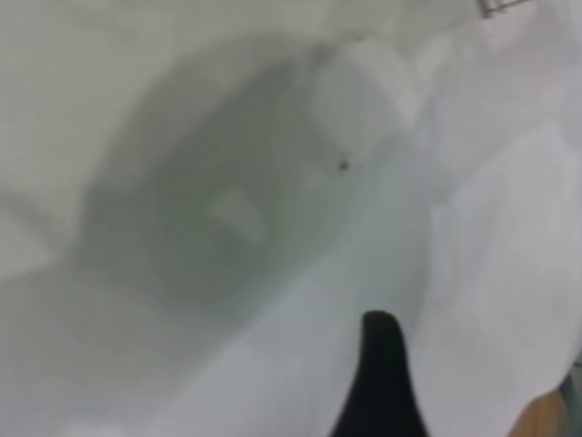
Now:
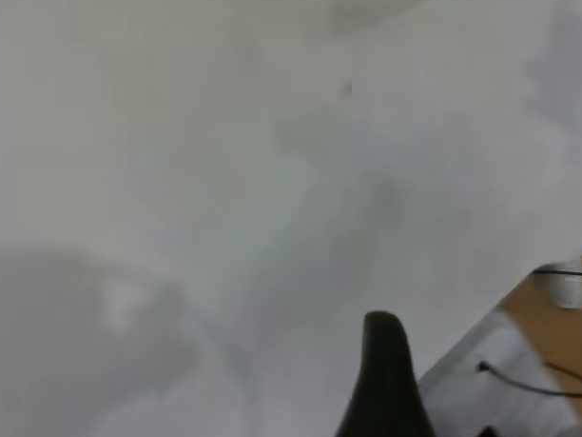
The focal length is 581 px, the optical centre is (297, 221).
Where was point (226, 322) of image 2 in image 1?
out of view
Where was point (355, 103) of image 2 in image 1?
[351, 184]
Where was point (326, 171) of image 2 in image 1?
[306, 300]
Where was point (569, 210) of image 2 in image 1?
[563, 322]
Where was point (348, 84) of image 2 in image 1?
[344, 153]
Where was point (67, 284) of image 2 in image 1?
out of view
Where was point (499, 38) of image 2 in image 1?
[516, 94]
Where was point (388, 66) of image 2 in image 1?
[396, 126]
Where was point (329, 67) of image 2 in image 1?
[320, 123]
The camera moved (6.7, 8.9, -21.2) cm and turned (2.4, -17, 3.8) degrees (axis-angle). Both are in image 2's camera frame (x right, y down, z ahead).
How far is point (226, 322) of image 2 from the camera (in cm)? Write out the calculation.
Same point in image 1: out of view, so can't triangulate
Depth by eye ≈ 44.7 cm
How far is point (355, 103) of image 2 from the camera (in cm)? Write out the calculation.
Same point in image 1: (351, 184)
Lens distortion: small
Without the rotation = (351, 184) rotated by (-2.4, 17, -3.8) degrees = (533, 197)
Parallax in x = 533 - 355 = 178 px
Pixels from centre = 533 - 297 = 236 px
Depth = (focal length * move right - pixels from centre * move ahead) / parallax = (581 * 6.7 - 236 * (-21.2)) / 178 = (3892.7 - (-5003.2)) / 178 = 8895.9 / 178 = 50.0 cm
